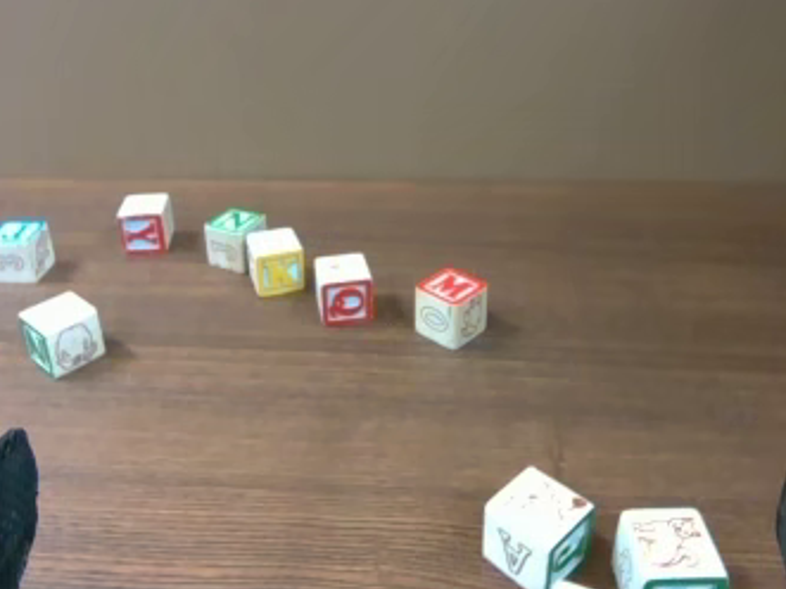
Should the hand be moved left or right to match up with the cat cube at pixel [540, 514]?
right
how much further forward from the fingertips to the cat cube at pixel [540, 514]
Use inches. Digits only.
5.6
